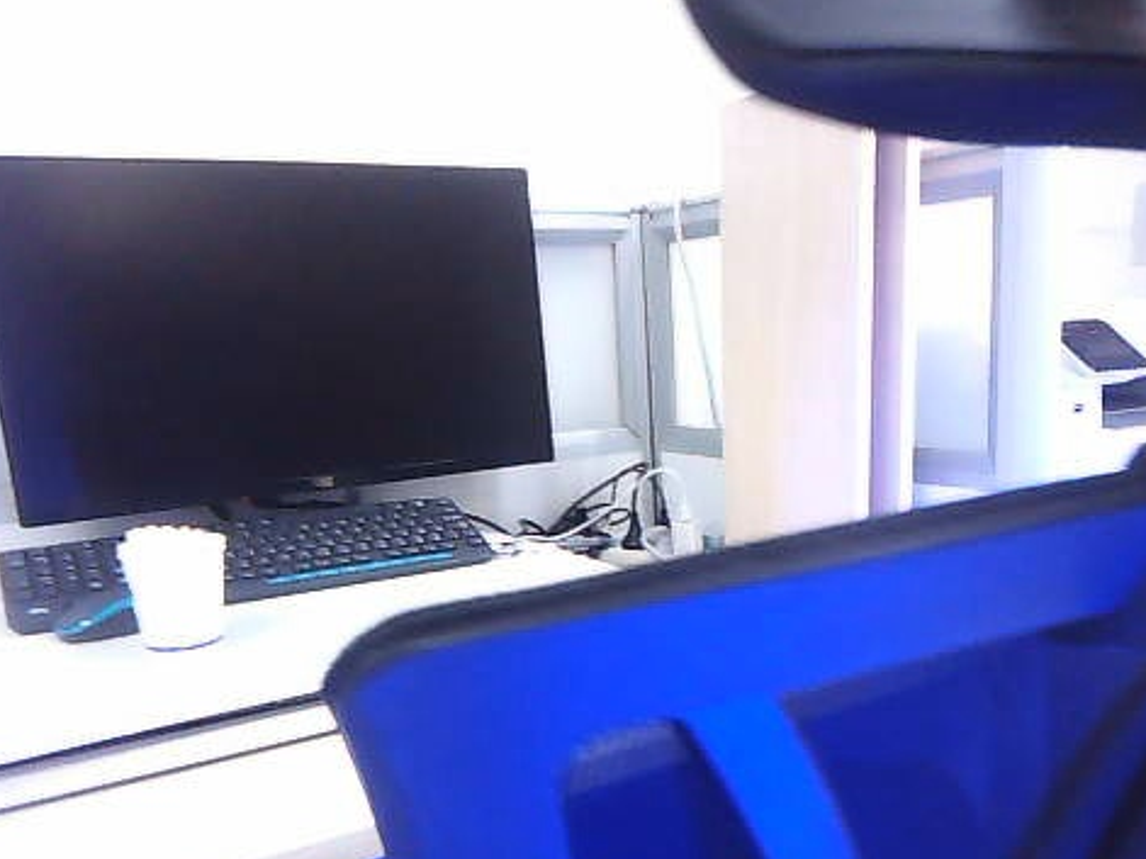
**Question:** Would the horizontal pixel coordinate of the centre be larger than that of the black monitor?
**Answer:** Yes.

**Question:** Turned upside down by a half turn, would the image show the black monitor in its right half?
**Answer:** Yes.

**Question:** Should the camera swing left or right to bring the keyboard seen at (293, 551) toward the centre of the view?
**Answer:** Left.

